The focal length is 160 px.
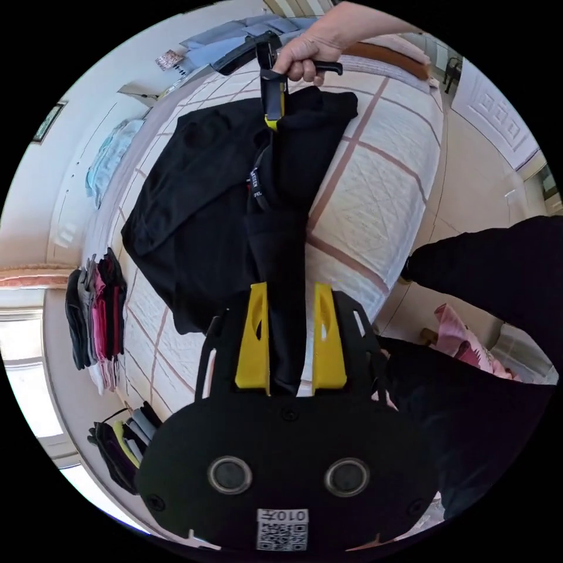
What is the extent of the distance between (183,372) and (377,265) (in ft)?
1.010

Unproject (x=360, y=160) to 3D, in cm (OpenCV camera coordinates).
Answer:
(8.5, -14.1, 13.9)

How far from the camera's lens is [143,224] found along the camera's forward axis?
8.57 inches

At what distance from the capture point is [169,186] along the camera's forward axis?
0.680ft

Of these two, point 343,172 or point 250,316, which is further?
point 343,172

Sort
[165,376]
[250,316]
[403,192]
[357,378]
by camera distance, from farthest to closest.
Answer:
[165,376] → [403,192] → [250,316] → [357,378]

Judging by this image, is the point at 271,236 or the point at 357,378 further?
the point at 271,236

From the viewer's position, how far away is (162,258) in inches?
8.26

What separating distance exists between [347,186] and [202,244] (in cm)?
18.1

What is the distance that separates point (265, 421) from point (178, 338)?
23.4 centimetres

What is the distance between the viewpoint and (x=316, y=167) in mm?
150

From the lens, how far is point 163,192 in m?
0.211

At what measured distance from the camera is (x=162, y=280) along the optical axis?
21.0cm

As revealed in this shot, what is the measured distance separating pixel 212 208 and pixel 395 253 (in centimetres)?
21.9

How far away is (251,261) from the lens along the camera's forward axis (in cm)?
16.5

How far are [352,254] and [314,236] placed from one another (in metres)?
0.041

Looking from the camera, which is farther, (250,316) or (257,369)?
(250,316)

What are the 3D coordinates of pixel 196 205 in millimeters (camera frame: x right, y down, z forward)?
(-119, -109, 186)

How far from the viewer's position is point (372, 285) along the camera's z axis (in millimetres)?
149

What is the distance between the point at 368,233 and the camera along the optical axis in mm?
145

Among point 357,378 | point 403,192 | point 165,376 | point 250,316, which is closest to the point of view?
point 357,378

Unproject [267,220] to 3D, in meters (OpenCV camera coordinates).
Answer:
(-0.017, -0.066, 0.154)

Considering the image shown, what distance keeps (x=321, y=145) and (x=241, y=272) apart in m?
0.175
